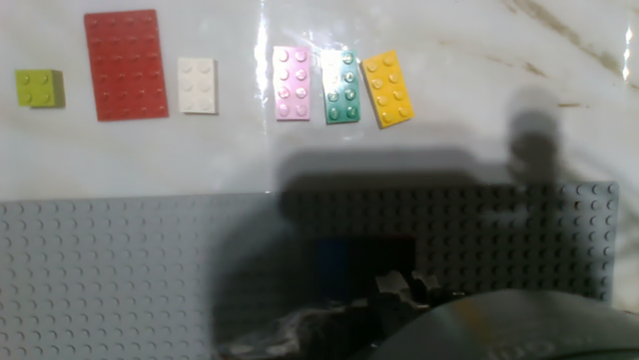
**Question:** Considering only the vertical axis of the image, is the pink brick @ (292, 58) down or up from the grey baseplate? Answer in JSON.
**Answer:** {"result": "up"}

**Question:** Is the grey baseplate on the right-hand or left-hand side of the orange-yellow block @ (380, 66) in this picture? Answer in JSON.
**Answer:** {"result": "left"}

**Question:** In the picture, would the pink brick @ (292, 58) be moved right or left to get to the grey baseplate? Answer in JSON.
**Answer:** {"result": "left"}

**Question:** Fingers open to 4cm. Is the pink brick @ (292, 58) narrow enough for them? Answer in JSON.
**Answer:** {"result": true}

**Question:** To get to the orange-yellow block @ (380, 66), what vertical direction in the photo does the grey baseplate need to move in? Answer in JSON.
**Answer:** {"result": "up"}

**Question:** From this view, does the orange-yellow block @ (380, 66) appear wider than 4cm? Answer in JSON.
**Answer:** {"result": false}

